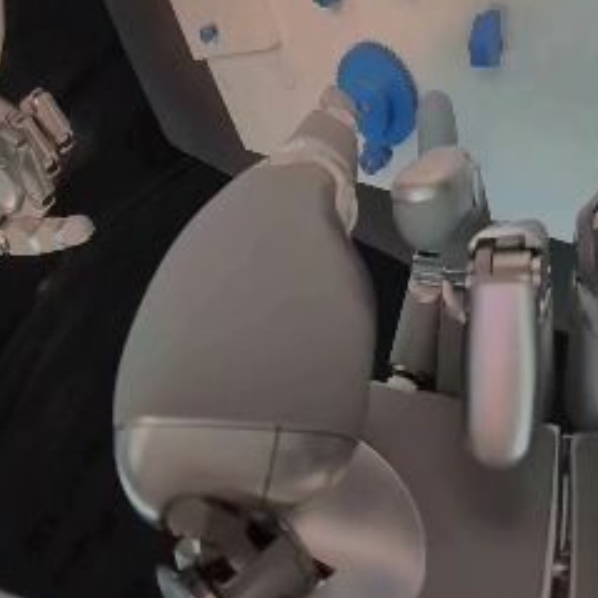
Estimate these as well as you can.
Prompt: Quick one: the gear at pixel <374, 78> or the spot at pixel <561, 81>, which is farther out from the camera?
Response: gear at pixel <374, 78>

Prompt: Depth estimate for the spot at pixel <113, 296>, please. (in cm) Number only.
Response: 80.8

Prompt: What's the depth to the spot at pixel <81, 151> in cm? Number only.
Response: 100.6

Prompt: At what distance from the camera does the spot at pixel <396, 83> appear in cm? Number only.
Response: 17.1

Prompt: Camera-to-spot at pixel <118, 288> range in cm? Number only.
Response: 81.4

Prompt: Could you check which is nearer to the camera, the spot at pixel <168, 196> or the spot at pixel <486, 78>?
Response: spot at pixel <486, 78>

